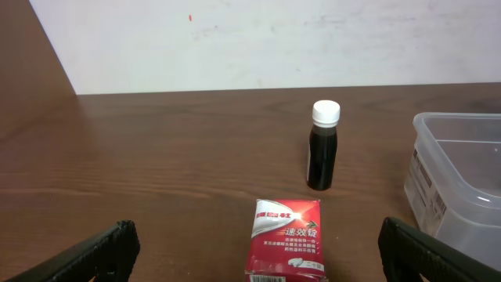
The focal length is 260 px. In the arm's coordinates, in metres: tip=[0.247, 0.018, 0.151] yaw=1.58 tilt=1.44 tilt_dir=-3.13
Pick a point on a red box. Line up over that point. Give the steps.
Red box: at (286, 240)
Where the gripper would land: below the image
Gap right in the image ≈ 0.025 m
Gap up in the image ≈ 0.083 m
Image right, in the arm's axes = (cos(yaw), sin(yaw)) = (cos(1.58), sin(1.58)) = (-0.009, 1.000)
Image up, in the arm's axes = (-sin(yaw), cos(yaw)) = (-1.000, -0.009)
Move = gap right · image right + gap up · image up = 0.025 · (-0.009, 1.000) + 0.083 · (-1.000, -0.009) = (-0.083, 0.024) m
Target = tip + move = (0.247, 0.018) + (-0.083, 0.024) = (0.164, 0.042) m
Distance to move = √((-0.083)² + 0.024²) = 0.086 m
Lined up to begin with (within 0.02 m)? 0.086 ≥ 0.02, so no
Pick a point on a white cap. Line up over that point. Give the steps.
White cap: at (326, 112)
Where the gripper would land: below the image
Gap right in the image ≈ 0.079 m
Gap up in the image ≈ 0.188 m
Image right, in the arm's axes = (cos(yaw), sin(yaw)) = (cos(1.58), sin(1.58)) = (-0.009, 1.000)
Image up, in the arm's axes = (-sin(yaw), cos(yaw)) = (-1.000, -0.009)
Move = gap right · image right + gap up · image up = 0.079 · (-0.009, 1.000) + 0.188 · (-1.000, -0.009) = (-0.189, 0.077) m
Target = tip + move = (0.247, 0.018) + (-0.189, 0.077) = (0.058, 0.095) m
Distance to move = √((-0.189)² + 0.077²) = 0.204 m
Lined up to begin with (within 0.02 m)? 0.204 ≥ 0.02, so no
